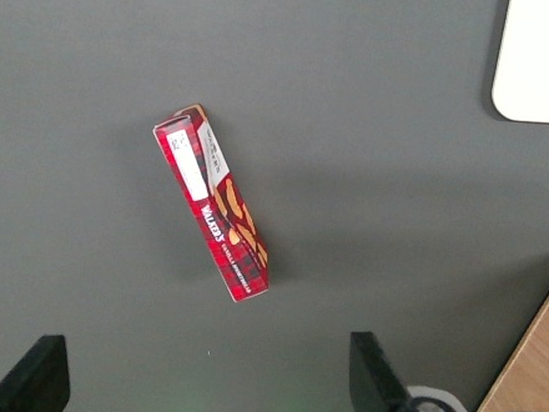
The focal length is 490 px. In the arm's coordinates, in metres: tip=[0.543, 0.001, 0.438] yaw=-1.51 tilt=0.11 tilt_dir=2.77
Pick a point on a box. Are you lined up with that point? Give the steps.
Box: pixel (185, 136)
Where the gripper would land: (244, 130)
Gap right in the picture ≈ -0.057 m
Gap up in the picture ≈ 0.009 m
Picture right, in the arm's axes = (cos(yaw), sin(yaw)) = (cos(-1.51), sin(-1.51)) = (0.061, -0.998)
Picture up, in the arm's axes = (-sin(yaw), cos(yaw)) = (0.998, 0.061)
Move = gap right · picture right + gap up · picture up = -0.057 · (0.061, -0.998) + 0.009 · (0.998, 0.061) = (0.006, 0.057) m
Target = tip + move = (0.543, 0.001) + (0.006, 0.057) = (0.549, 0.058) m
Distance to move = √(0.006² + 0.057²) = 0.057 m
Lined up (within 0.02 m)? 0.057 ≥ 0.02, so no
